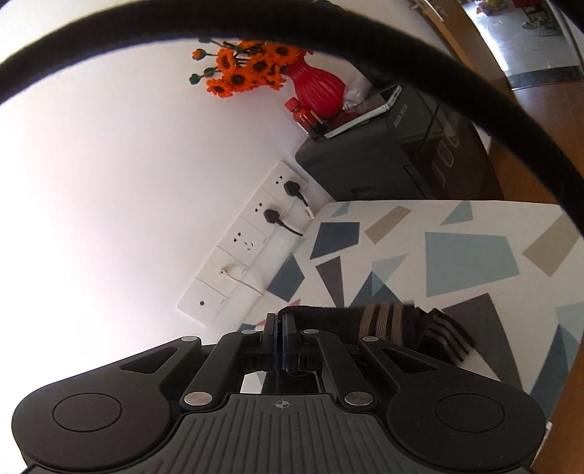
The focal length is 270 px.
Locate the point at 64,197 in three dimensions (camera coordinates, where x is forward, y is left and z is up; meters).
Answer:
(0.455, 0.487, 0.118)

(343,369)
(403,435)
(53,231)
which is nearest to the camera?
(403,435)

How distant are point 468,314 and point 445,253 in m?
0.100

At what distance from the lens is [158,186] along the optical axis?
0.550 m

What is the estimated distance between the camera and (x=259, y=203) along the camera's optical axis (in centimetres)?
65.0

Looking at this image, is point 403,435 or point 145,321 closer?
point 403,435

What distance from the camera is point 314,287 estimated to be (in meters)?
0.500

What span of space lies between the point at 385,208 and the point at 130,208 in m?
0.531

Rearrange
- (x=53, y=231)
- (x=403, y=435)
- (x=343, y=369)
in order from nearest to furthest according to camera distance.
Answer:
(x=403, y=435), (x=343, y=369), (x=53, y=231)

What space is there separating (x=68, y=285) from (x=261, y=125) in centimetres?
60.6

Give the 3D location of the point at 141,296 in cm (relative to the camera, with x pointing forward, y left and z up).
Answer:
(56.5, 32.4, -10.9)

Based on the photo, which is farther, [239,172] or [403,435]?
[239,172]

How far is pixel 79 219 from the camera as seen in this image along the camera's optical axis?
479 millimetres

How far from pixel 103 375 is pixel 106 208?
573 millimetres

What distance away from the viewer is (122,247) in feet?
1.749

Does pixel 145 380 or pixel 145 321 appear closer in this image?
pixel 145 380

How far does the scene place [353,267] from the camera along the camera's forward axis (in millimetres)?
448

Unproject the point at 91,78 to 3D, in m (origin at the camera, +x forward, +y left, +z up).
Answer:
(0.430, 0.459, 0.416)

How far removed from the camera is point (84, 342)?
1.669 feet

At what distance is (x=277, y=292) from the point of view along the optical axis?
0.592m

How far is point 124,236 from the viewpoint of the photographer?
53.1 cm

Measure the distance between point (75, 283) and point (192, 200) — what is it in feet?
1.134

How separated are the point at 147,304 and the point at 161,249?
137 mm
